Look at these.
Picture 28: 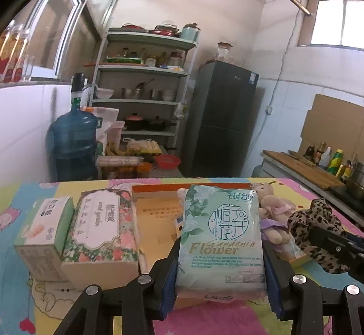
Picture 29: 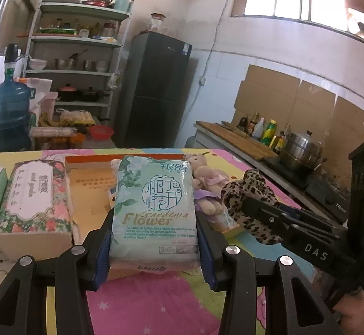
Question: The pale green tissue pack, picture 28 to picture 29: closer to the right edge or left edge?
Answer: left edge

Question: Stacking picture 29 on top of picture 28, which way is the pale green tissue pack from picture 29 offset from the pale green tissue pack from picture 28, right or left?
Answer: left

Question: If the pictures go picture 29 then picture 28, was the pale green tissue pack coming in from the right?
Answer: no

